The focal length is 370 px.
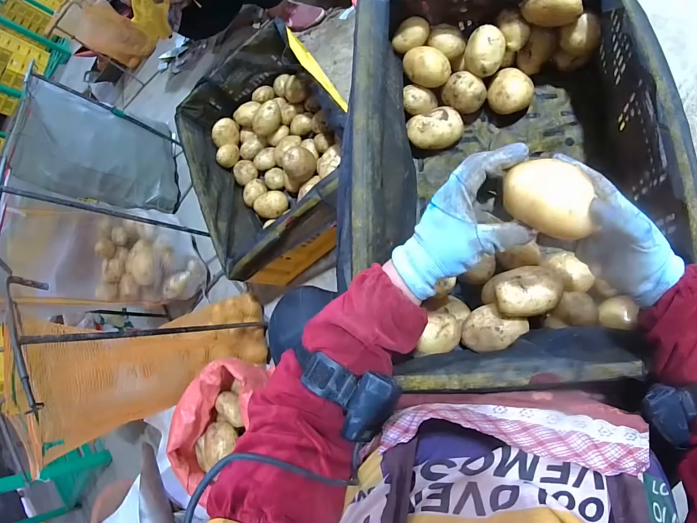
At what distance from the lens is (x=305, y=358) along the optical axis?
0.338 meters

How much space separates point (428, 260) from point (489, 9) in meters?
0.475

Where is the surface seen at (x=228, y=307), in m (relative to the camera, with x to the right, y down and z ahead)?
(-0.324, 0.116, 0.935)

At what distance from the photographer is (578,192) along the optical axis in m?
0.256

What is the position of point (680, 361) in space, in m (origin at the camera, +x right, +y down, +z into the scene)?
(0.289, 0.088, 0.216)

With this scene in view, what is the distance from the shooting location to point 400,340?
32.8cm

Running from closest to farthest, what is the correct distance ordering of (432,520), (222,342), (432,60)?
1. (432,520)
2. (432,60)
3. (222,342)

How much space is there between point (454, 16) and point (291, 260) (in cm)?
64.2

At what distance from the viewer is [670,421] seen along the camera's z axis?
212mm

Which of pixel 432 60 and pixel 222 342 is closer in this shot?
pixel 432 60

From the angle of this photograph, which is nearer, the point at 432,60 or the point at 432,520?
the point at 432,520

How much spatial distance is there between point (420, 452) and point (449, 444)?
0.081 feet

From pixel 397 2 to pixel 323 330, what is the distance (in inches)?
19.77

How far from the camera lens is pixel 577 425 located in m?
0.238

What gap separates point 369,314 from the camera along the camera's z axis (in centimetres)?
32.2

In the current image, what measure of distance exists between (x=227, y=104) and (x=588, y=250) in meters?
1.059

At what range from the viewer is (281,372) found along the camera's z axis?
0.344m

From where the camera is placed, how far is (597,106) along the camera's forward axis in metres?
0.452

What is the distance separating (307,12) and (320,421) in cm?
124.1

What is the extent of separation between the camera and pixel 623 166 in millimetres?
418

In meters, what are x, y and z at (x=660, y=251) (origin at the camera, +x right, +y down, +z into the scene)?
(0.264, -0.013, 0.231)

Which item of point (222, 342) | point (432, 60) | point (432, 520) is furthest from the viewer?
point (222, 342)
